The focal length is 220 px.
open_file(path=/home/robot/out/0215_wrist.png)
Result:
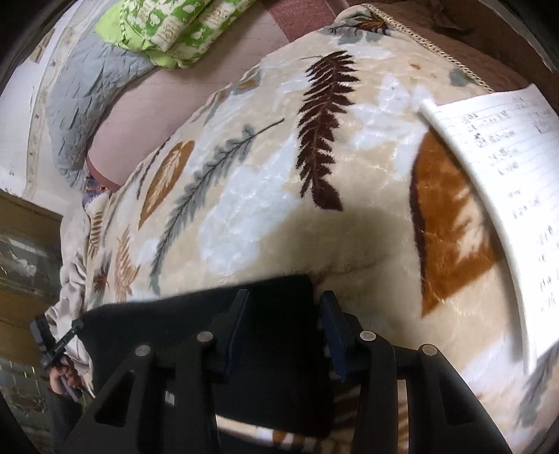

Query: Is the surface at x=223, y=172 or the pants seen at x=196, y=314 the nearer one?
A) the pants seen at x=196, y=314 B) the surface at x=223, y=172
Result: A)
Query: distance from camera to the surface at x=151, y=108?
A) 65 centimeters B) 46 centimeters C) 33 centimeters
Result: C)
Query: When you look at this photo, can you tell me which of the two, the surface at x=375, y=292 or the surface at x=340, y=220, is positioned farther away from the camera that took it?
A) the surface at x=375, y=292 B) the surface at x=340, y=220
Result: B)
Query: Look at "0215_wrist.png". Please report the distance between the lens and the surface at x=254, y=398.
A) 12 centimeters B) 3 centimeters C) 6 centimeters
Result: A)
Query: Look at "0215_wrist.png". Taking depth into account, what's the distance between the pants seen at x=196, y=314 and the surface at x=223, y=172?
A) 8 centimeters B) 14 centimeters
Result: B)
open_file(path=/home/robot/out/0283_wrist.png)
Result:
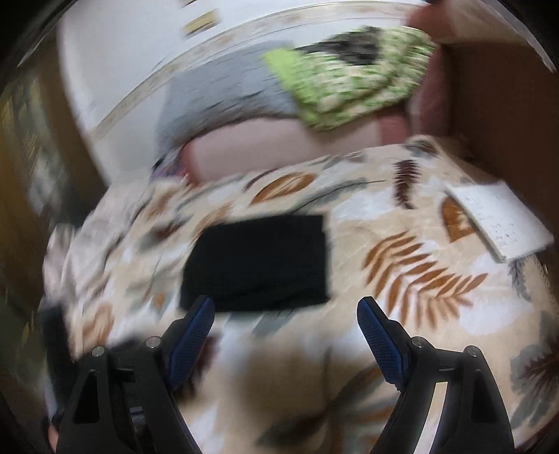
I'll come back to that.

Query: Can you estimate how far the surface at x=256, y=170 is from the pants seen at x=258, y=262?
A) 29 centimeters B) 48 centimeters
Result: B)
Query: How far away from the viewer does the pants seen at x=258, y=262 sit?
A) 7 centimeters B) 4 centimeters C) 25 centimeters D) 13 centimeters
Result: C)
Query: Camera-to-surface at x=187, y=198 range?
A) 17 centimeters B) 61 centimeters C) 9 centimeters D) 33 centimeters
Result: B)
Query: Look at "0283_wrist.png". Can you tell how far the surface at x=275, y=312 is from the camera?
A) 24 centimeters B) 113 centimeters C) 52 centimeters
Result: A)
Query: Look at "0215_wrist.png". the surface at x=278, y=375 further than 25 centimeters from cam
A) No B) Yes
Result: A)
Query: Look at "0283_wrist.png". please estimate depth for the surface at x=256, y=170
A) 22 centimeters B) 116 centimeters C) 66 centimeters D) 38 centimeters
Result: C)
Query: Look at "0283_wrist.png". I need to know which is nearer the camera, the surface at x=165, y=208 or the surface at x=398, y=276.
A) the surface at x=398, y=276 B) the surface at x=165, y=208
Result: A)
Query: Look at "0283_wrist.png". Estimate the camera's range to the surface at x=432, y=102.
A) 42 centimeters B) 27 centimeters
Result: A)
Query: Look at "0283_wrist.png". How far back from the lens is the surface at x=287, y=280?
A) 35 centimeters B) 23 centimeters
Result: B)
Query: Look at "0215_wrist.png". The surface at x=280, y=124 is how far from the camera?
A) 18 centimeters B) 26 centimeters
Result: A)
